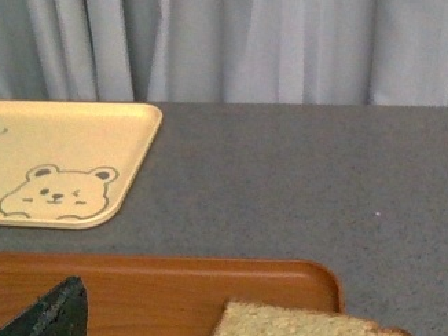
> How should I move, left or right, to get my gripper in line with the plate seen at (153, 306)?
left
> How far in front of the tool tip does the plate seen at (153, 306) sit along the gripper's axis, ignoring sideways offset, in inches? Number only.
9.4
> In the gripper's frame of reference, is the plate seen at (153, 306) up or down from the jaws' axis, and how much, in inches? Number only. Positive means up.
-9.1
